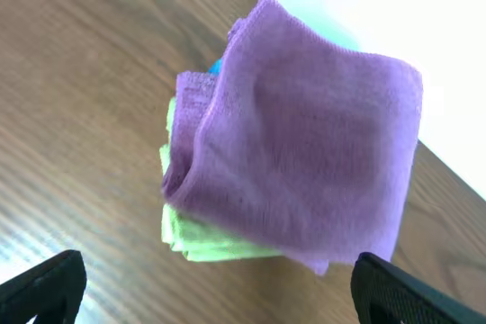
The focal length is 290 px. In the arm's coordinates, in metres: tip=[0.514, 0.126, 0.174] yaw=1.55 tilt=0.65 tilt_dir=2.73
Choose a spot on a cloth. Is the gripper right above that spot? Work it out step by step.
Cloth: at (294, 135)
Going straight down, the gripper lands at: (159, 226)
Error right in the image ≈ 0.062 m
Error up in the image ≈ 0.059 m
Image right, in the arm's axes = (cos(yaw), sin(yaw)) = (cos(1.55), sin(1.55)) = (0.021, 1.000)
Image up, in the arm's axes = (-sin(yaw), cos(yaw)) = (-1.000, 0.021)
Move = error right * image right + error up * image up = 0.062 * (0.021, 1.000) + 0.059 * (-1.000, 0.021) = (-0.058, 0.063) m
Target = tip + move = (0.514, 0.126) + (-0.058, 0.063) = (0.456, 0.189) m
Length of the move = sqrt((-0.058)^2 + 0.063^2) = 0.086 m
Lined up (within 0.02 m)? 0.086 >= 0.02, so no
